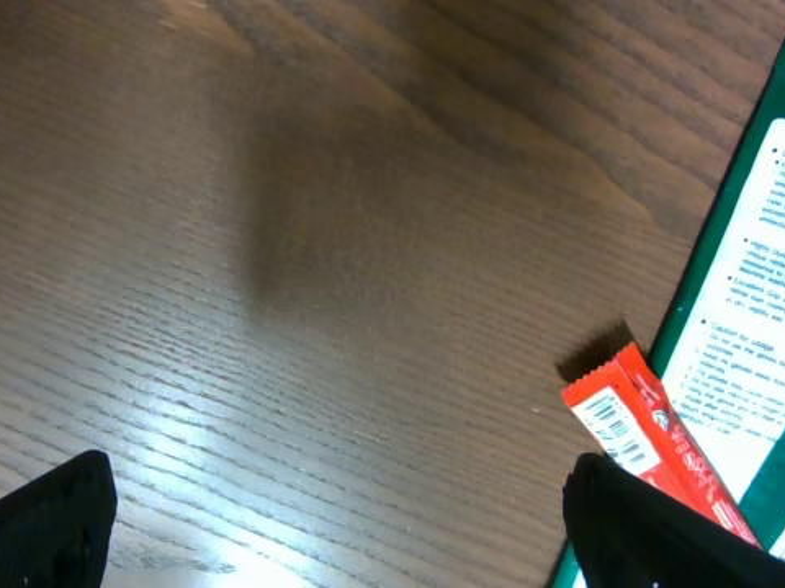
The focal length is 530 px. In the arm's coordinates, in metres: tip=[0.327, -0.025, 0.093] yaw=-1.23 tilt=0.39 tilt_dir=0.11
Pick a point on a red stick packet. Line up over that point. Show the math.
Red stick packet: at (617, 399)
Where the gripper would land: (309, 363)
Gap right in the picture ≈ 0.110 m
Gap up in the picture ≈ -0.010 m
Picture right, in the arm's axes = (cos(yaw), sin(yaw)) = (cos(-1.23), sin(-1.23)) = (0.334, -0.942)
Picture up, in the arm's axes = (-sin(yaw), cos(yaw)) = (0.942, 0.334)
Move = gap right * picture right + gap up * picture up = 0.110 * (0.334, -0.942) + (-0.010) * (0.942, 0.334) = (0.027, -0.107) m
New position = tip + move = (0.327, -0.025) + (0.027, -0.107) = (0.354, -0.132) m
Distance to move = sqrt(0.027^2 + (-0.107)^2) = 0.110 m
Already lined up (within 0.02 m)? 0.110 >= 0.02, so no
